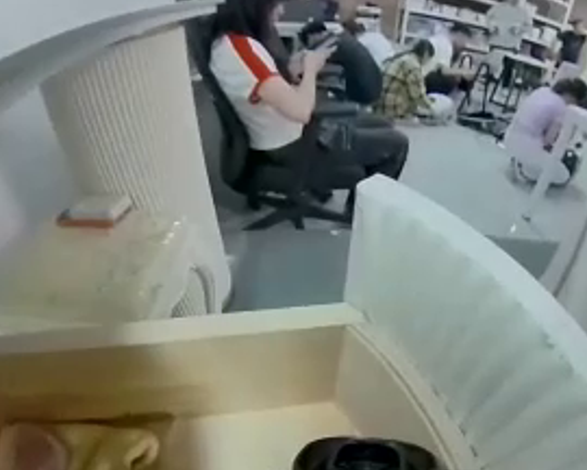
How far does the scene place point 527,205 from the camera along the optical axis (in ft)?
5.959

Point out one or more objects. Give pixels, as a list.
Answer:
- open wooden drawer [131,360]

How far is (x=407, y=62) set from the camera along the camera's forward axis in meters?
2.755

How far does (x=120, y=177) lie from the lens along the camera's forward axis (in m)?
0.668

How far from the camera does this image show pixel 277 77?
101.5 cm

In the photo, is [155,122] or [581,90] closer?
[155,122]

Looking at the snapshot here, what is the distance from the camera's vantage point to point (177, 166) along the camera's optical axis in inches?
28.75

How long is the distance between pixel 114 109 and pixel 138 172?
0.436 ft

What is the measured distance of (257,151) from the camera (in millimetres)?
1356

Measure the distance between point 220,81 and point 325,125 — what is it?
399 millimetres

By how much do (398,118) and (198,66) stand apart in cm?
232.2

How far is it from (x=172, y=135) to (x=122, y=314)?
0.392m

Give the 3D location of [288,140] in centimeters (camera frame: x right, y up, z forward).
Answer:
(-2.5, 35.8, 126.5)

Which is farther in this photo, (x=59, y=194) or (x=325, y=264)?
(x=325, y=264)

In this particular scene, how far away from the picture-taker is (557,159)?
1.601 m

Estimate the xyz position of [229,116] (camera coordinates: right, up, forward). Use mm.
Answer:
(-242, 444, 1249)

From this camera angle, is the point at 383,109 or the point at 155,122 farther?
the point at 383,109

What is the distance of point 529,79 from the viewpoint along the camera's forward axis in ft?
10.491
